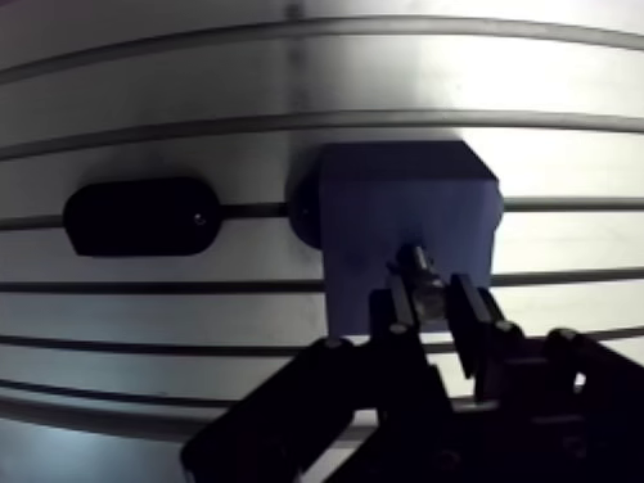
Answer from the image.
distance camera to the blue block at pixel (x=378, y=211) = 20.2 cm
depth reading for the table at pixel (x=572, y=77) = 23.4 cm
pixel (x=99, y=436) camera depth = 35.7 cm
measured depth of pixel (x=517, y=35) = 23.1 cm
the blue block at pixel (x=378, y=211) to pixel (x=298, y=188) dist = 7.8 cm
